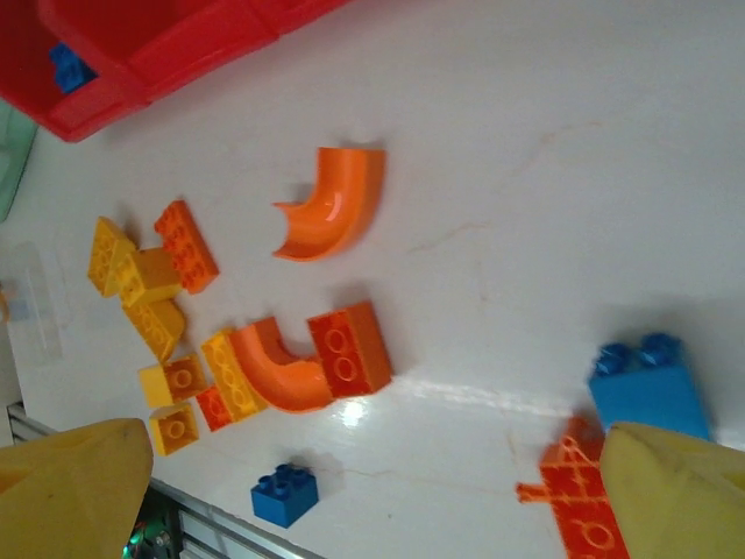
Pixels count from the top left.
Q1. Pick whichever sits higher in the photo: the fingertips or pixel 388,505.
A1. The fingertips.

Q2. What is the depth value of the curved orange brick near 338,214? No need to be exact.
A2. Approximately 246 mm.

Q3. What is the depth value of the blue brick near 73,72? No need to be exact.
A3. Approximately 316 mm.

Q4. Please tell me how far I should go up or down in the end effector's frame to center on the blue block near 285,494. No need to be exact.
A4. Down: 180 mm.

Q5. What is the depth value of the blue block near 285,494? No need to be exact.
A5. Approximately 290 mm.

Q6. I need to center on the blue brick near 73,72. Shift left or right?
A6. Left.

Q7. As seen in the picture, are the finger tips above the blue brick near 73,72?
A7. No.

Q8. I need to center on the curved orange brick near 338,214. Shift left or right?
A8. Left.

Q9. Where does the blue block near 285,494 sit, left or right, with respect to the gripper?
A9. Left.

